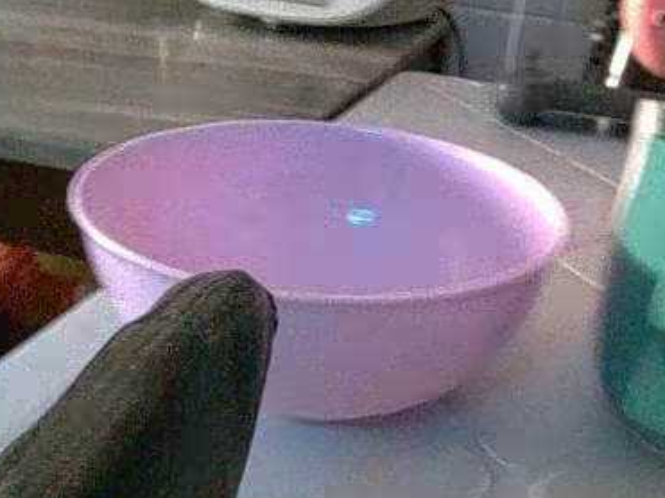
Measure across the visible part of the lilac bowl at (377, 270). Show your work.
True span ≈ 11.1 cm
Endpoints: (95, 270), (544, 270)
Span in the image = 544 - 95 = 449 px
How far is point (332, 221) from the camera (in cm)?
26.9
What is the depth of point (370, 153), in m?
0.275
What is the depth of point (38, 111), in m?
0.448
